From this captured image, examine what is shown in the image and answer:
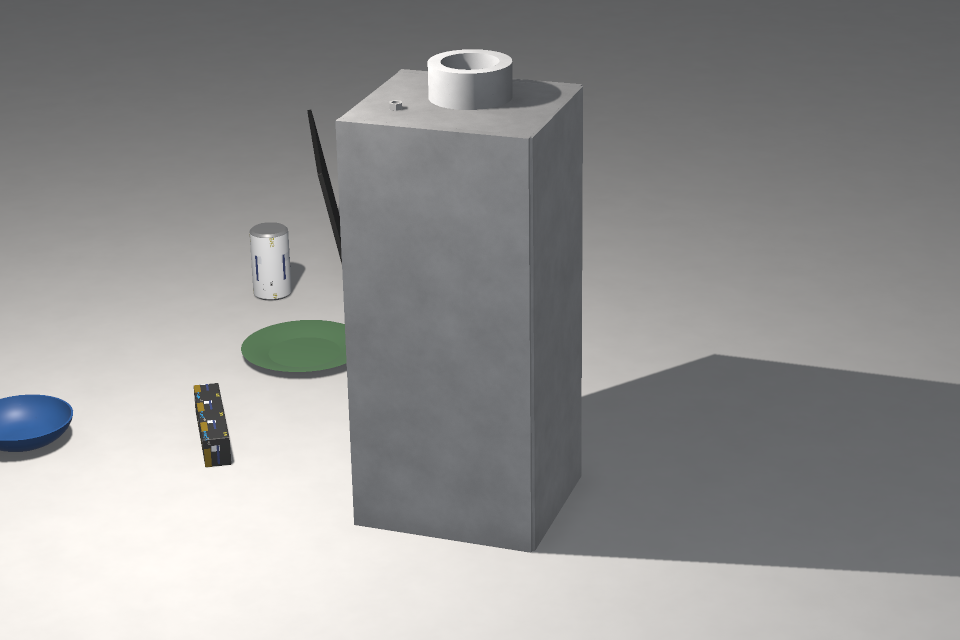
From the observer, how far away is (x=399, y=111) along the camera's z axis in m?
2.59

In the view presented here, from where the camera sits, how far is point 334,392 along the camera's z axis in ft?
10.42

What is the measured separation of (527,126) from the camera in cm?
252.9

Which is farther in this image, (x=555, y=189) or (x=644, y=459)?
(x=644, y=459)

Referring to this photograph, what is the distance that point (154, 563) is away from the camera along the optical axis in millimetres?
2707

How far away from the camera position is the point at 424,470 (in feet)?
8.93

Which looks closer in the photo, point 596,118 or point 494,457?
point 494,457

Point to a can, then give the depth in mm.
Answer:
[270, 261], 3482 mm

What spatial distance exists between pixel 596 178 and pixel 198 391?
48.70 inches

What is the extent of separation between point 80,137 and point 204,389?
1.42 metres

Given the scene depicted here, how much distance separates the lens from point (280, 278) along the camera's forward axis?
350.1 centimetres

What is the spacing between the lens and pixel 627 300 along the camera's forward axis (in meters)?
3.49

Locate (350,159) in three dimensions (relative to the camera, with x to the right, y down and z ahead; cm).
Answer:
(-16.3, -20.2, 257.5)

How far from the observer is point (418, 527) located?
108.65 inches

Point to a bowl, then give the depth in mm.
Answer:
(32,421), 3083 mm

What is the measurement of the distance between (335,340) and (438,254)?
0.79m

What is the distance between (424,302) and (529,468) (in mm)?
260

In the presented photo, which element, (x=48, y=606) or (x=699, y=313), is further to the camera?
(x=699, y=313)

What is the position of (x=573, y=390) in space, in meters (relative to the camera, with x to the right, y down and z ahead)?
(0.129, 0.097, 2.814)
